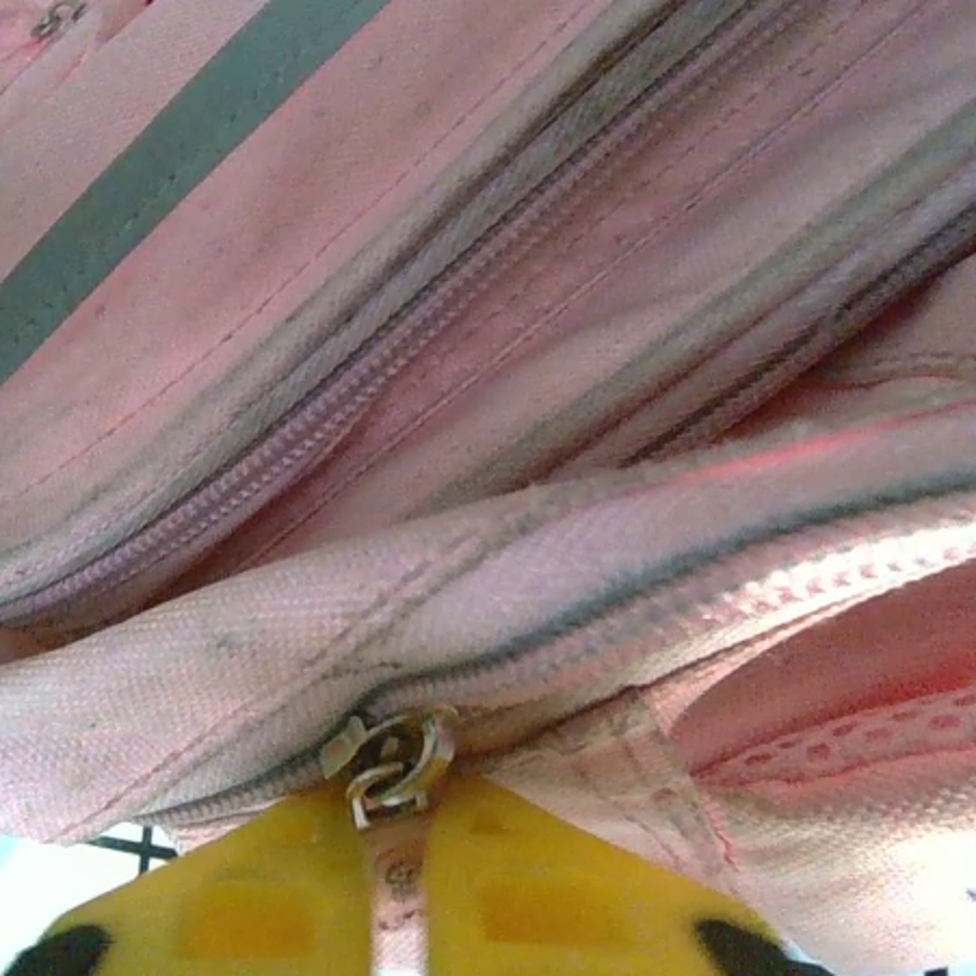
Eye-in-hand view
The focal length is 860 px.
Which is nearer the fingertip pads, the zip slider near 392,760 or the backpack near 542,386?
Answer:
the zip slider
